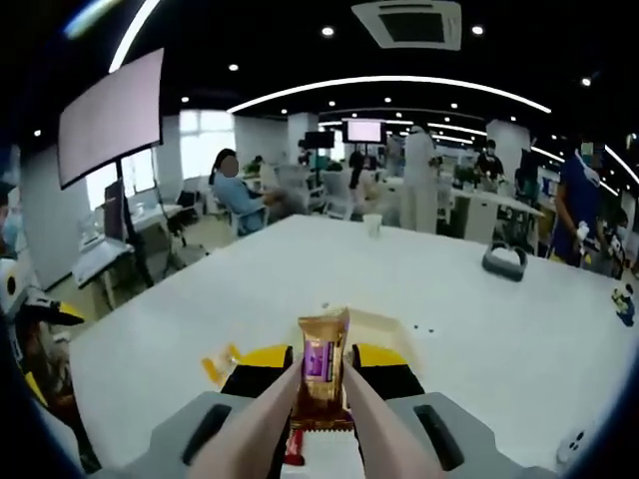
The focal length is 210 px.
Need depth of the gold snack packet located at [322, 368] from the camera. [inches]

approximately 3.5in

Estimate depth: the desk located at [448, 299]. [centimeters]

approximately 43.7cm

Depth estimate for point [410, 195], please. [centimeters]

approximately 204.1cm

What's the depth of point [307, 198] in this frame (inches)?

approximately 91.3in

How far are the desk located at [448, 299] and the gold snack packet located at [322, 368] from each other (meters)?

approximately 0.466m

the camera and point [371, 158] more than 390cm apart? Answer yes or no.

no

